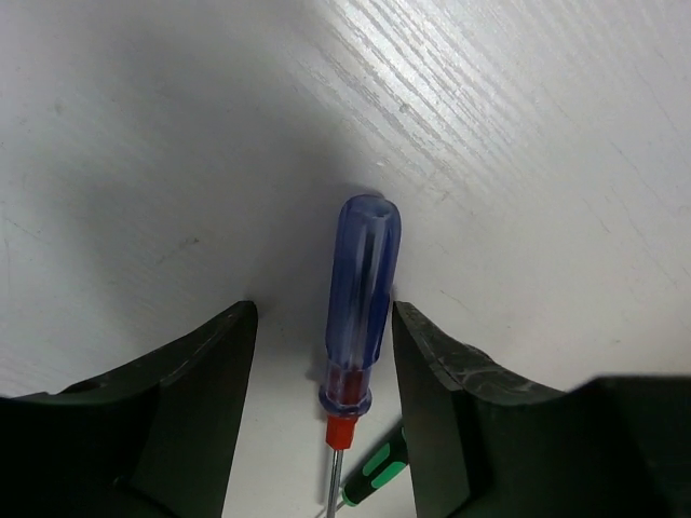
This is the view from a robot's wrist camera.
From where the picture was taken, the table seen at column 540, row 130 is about 13 centimeters away.
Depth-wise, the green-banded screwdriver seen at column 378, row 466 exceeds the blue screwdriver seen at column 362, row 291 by 6 centimeters.
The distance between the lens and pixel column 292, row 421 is 18 centimeters.
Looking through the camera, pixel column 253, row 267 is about 14 centimeters away.
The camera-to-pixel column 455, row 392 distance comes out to 7 centimeters.
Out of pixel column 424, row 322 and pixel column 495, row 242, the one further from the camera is pixel column 495, row 242.
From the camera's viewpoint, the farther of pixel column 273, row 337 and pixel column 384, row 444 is pixel column 384, row 444.
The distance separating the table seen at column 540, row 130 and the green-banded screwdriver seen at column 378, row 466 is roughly 15 centimeters.
